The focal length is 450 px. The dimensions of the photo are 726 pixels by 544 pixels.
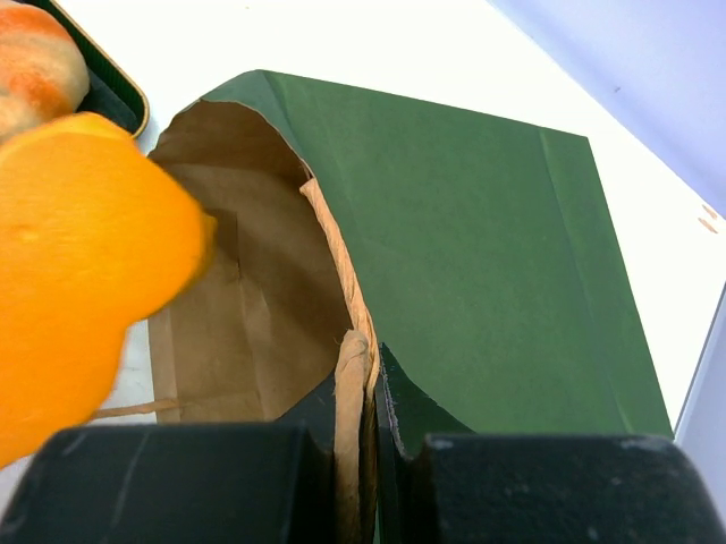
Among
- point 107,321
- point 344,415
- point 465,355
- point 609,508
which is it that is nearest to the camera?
point 609,508

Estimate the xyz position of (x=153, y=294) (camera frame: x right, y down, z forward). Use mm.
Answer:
(-82, 6, 166)

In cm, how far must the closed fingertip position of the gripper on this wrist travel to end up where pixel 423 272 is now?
5.1

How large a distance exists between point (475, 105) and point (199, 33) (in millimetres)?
255

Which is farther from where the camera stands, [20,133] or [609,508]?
[20,133]

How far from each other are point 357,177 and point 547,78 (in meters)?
0.39

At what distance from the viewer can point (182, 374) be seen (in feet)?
0.84

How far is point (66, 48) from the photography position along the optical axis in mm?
282

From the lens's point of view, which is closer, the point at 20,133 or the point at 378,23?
the point at 20,133

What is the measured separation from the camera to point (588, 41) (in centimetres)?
47.3

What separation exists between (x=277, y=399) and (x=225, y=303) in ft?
0.21

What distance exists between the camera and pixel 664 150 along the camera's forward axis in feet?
1.66

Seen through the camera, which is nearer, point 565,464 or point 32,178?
point 565,464

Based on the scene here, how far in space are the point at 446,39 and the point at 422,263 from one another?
13.68 inches

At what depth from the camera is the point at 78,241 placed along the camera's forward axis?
0.472ft

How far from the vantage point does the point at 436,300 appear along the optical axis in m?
0.19

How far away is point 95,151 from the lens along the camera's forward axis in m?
0.14

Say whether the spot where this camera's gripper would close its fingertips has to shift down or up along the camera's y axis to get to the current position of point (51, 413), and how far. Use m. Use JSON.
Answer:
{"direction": "down", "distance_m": 0.028}

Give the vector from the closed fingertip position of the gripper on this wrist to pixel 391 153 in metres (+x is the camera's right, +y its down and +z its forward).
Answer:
(0.010, -0.075, 0.053)

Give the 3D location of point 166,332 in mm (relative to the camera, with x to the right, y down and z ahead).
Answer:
(-122, 32, 263)

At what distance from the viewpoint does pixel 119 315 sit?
6.25 inches

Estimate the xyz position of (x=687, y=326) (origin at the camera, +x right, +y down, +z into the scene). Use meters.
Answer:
(0.316, 0.048, 0.441)

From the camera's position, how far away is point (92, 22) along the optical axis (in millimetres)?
335

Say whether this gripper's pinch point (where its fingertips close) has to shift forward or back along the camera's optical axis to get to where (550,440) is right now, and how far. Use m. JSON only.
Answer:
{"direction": "back", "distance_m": 0.117}

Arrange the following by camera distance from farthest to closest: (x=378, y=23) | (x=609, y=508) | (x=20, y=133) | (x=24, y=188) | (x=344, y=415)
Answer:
(x=378, y=23) → (x=20, y=133) → (x=24, y=188) → (x=344, y=415) → (x=609, y=508)

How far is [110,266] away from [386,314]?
0.10 m
